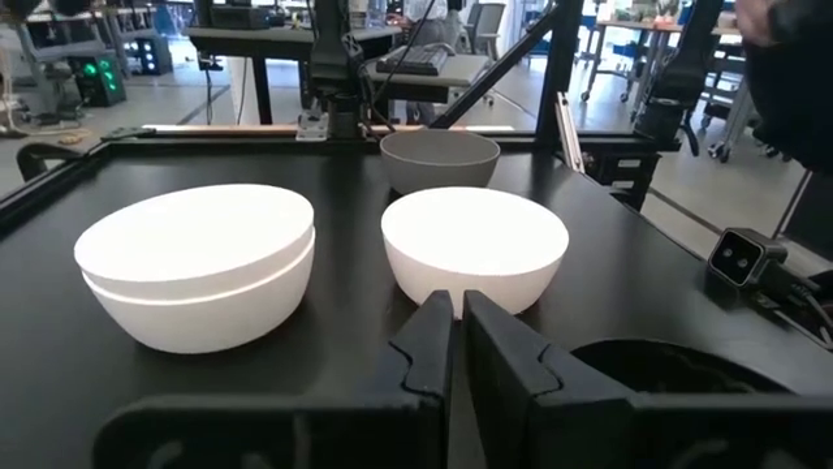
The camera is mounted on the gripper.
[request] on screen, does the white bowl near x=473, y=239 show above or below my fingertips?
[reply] above
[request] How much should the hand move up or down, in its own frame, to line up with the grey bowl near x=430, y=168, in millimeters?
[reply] 35 down
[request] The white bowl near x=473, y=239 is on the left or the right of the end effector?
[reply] right
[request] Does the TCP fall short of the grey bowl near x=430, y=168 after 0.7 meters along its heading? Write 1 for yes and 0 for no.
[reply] 0
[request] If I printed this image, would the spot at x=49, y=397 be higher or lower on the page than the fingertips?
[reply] lower
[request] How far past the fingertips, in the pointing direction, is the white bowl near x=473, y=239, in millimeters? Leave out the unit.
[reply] 303
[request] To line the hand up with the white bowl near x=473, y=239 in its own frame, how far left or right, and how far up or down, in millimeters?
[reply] 42 right and 90 down
